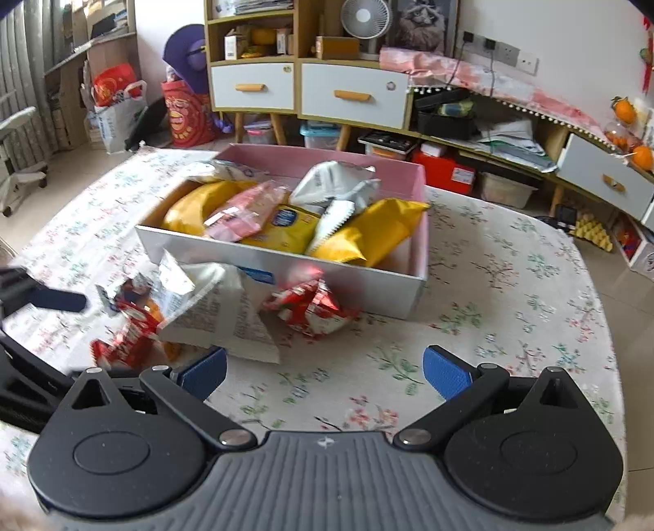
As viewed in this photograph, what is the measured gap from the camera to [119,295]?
0.732 ft

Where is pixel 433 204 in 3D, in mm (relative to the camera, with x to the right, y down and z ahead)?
(137, -93, 358)

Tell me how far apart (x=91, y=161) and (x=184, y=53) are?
928 millimetres

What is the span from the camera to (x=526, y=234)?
329 mm

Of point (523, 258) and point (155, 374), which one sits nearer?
point (155, 374)

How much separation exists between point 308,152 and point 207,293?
0.250m

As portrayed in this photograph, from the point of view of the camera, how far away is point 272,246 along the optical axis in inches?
9.76

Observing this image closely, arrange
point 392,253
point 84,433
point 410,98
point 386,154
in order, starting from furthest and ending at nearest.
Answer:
point 386,154, point 410,98, point 392,253, point 84,433

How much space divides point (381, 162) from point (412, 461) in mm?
344

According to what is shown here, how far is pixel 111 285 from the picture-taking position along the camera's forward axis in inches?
9.99

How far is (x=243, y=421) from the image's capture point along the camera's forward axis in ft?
0.568

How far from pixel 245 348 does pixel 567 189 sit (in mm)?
1185

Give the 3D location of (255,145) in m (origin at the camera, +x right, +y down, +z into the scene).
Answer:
(-0.089, -0.172, 0.363)

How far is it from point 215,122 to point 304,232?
49.49 inches

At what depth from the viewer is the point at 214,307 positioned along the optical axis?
0.582ft

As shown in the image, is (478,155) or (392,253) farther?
(478,155)

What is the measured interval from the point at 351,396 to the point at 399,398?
0.107 ft

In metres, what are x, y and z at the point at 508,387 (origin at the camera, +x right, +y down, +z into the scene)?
(0.054, 0.032, 0.074)

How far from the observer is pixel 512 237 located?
12.64 inches

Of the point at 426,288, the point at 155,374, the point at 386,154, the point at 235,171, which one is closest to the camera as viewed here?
the point at 155,374

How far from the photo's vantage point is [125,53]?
1.152 m

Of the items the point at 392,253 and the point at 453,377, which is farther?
the point at 392,253

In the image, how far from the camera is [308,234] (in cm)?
27.0
